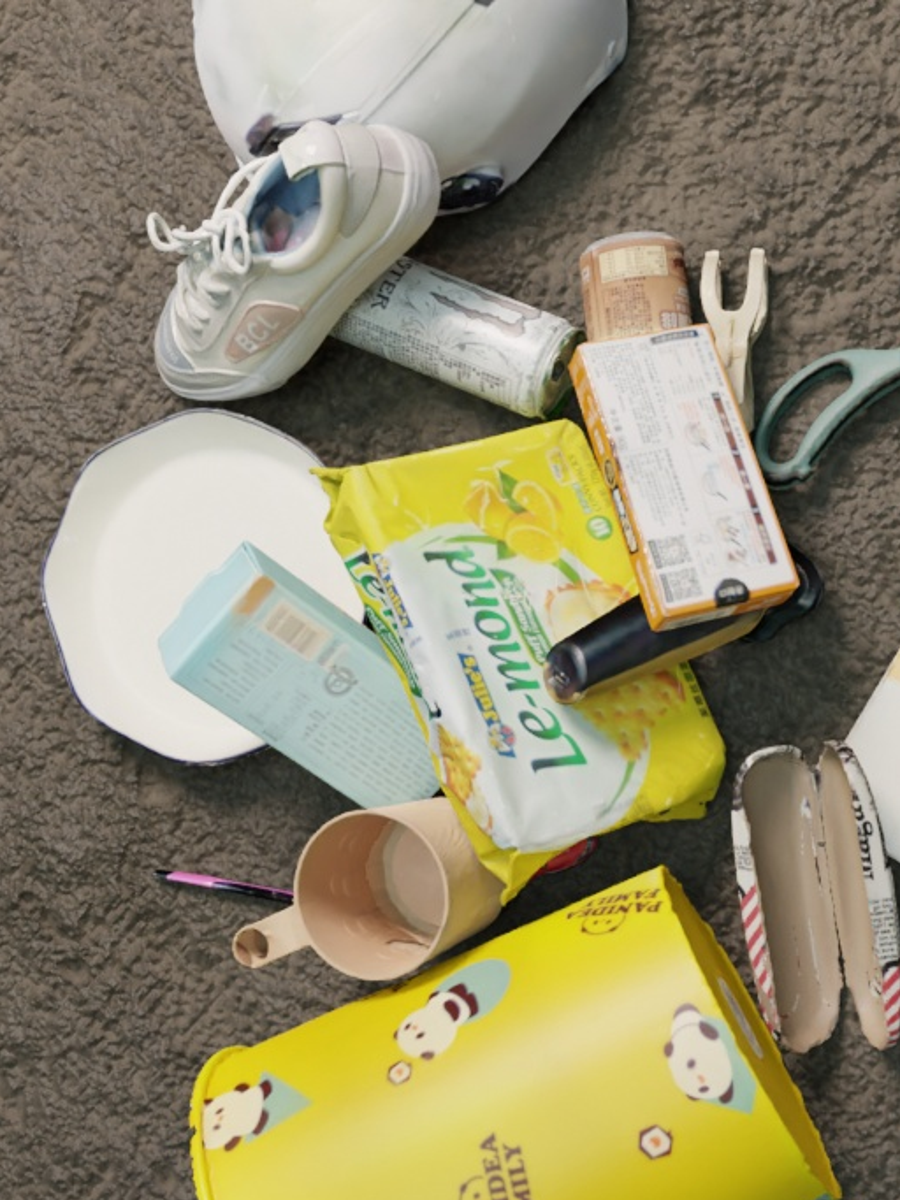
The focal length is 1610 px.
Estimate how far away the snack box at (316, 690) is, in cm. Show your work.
Edges: (184, 601), (438, 787)
True span ≈ 17.2 cm
Span in the image = √((438 − 184)² + (787 − 601)²) = 315 px
Depth = focal length × true span / span in the image = 1610 × 17.2 / 315 = 87.9 cm
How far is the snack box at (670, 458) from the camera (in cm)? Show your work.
Edges: (637, 336), (728, 616)
True span ≈ 15.0 cm
Span in the image = √((728 − 637)² + (616 − 336)²) = 294 px
Depth = focal length × true span / span in the image = 1610 × 15.0 / 294 = 82.1 cm
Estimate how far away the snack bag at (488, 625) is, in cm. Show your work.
Edges: (441, 448), (613, 831)
True span ≈ 22.4 cm
Span in the image = √((613 − 441)² + (831 − 448)²) = 420 px
Depth = focal length × true span / span in the image = 1610 × 22.4 / 420 = 85.9 cm
